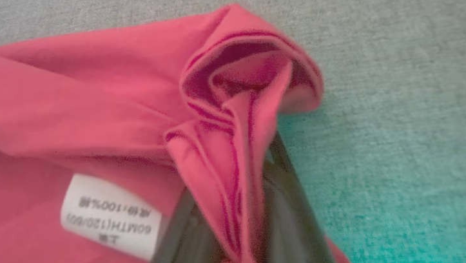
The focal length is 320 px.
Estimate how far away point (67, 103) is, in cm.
9.1
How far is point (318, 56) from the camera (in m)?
0.109
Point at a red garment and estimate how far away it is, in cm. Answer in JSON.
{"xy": [140, 106], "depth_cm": 9.3}
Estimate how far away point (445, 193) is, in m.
0.083
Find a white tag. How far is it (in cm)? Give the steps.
Pixel: (109, 216)
Edges: (102, 244), (122, 189)
Size in the image = √((122 - 102)² + (244 - 189)²) = 59 px
Real size ≈ 1.4 cm
Distance = focal length · real size / size in the image = 320 · 1.4 / 59 = 7.6 cm
